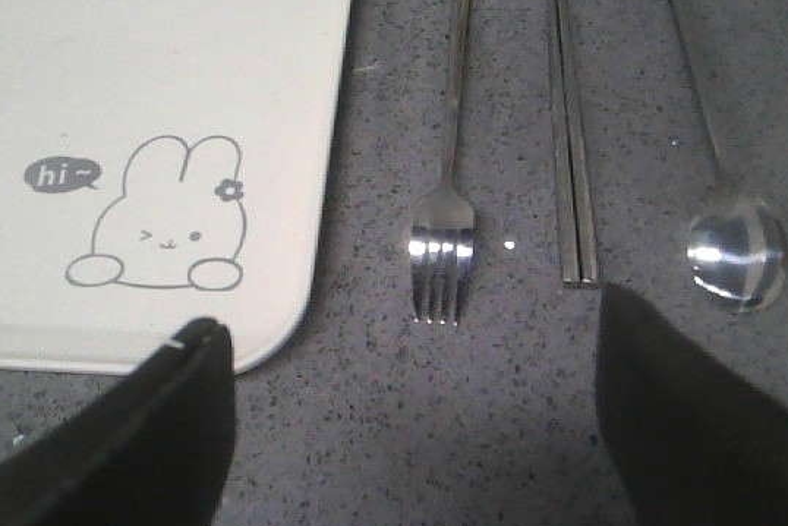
How far left/right must the TCP travel to sit in line with the spoon? [inches] Answer: 4.8 inches to the right
Determine how far the end effector tips are from the tray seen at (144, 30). [inches] Answer: About 11.1 inches
How far forward must the end effector still travel before its fingertips draw level with the spoon? [inches] Answer: About 6.0 inches
My fingers vs the fork: how far apart, left to right? [inches] Answer: 0.4 inches to the right
Given the gripper's current pointing direction, how far ahead of the fingertips is the fork? [inches] Answer: About 5.9 inches
